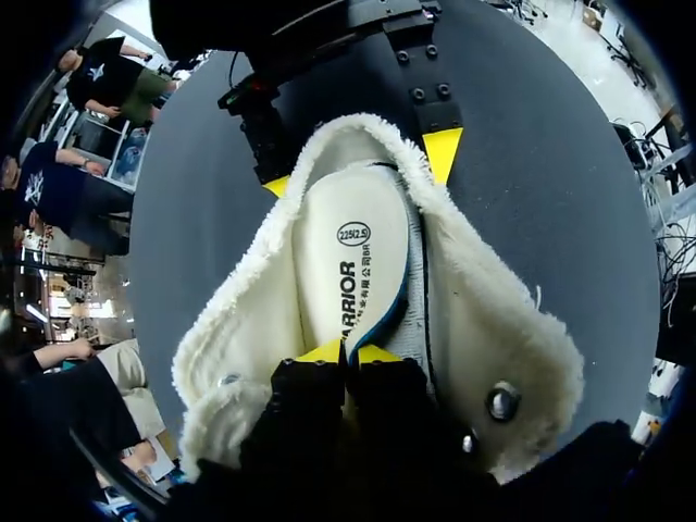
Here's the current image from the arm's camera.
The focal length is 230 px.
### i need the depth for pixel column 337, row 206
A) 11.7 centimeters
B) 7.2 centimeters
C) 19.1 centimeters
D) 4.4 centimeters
A

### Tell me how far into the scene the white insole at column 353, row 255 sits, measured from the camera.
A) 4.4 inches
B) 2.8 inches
A

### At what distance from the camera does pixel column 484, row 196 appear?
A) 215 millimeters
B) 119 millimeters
B

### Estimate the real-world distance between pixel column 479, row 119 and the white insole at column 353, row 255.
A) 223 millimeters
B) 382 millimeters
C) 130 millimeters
C

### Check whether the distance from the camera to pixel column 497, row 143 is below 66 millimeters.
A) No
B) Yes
A

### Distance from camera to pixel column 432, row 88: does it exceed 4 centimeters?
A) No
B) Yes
B

